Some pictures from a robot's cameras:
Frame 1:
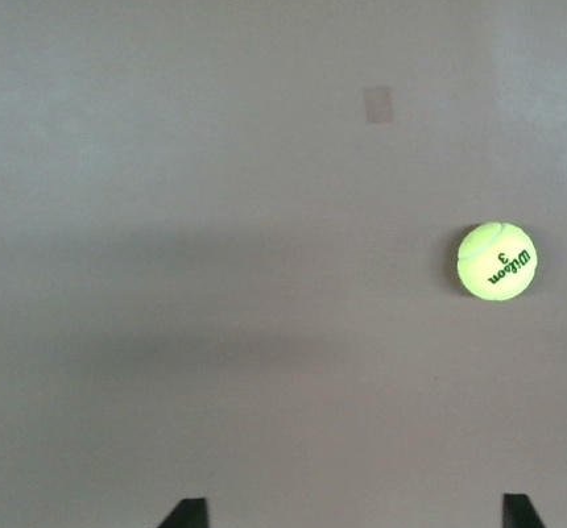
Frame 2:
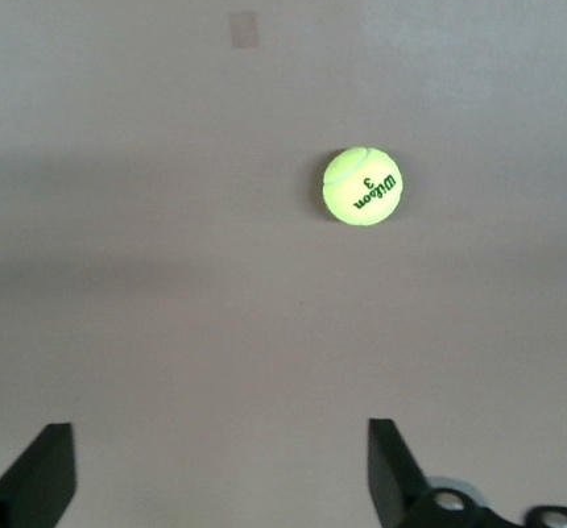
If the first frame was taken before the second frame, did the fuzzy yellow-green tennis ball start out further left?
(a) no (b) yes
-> (a) no
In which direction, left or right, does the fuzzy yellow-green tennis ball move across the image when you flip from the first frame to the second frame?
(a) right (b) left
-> (b) left
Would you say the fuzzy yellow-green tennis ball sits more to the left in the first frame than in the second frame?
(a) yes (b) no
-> (b) no
